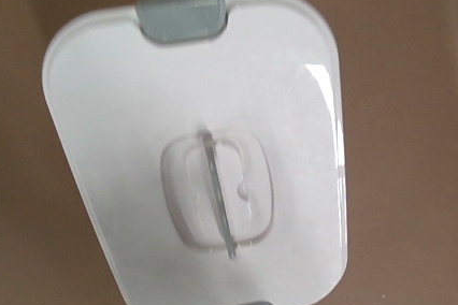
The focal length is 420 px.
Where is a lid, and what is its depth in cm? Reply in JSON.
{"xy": [201, 132], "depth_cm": 35.5}
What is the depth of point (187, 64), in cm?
32.4
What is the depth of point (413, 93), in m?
0.533
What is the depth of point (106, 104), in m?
0.329
